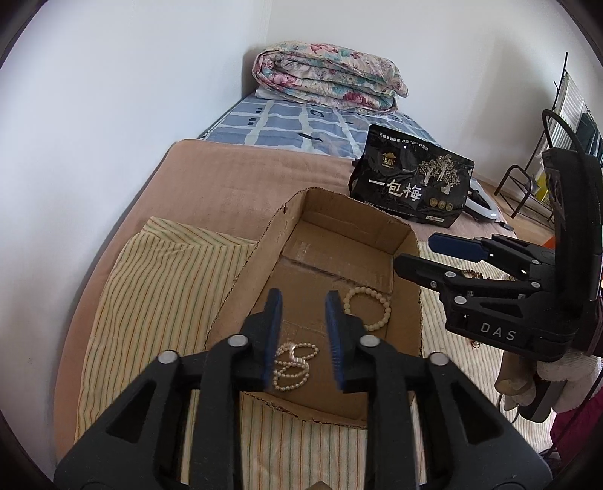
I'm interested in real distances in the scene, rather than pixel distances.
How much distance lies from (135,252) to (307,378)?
265mm

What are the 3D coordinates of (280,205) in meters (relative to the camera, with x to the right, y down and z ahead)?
(-0.036, -0.053, 0.379)

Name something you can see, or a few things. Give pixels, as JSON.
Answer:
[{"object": "pearl necklace", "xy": [294, 365]}]

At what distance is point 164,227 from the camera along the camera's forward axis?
11.45 inches

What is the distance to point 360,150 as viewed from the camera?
64.6 centimetres

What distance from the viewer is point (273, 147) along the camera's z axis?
55.4 cm

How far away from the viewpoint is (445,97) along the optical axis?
124.6cm

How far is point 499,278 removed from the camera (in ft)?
1.109

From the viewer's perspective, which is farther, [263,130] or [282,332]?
[263,130]

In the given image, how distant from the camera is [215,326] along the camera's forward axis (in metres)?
0.163

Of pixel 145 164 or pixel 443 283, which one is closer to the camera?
pixel 443 283

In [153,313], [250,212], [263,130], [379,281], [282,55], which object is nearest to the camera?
[153,313]

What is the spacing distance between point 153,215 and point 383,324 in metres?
0.362

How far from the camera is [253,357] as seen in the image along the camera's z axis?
2.78 inches

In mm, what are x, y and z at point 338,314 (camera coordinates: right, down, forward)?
(15, 32, 91)

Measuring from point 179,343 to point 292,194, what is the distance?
0.304 meters

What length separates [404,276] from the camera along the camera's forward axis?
6.15 inches

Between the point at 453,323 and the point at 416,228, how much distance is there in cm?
34.6
